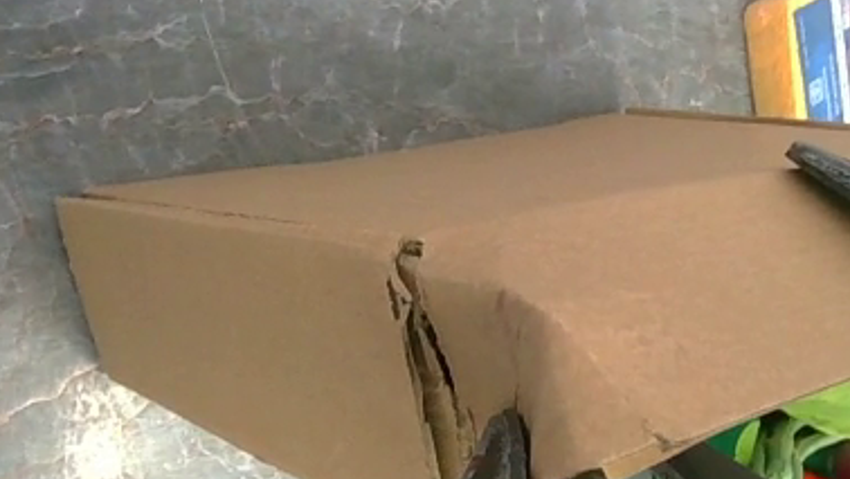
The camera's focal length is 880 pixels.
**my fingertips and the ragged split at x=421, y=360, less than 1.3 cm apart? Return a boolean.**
False

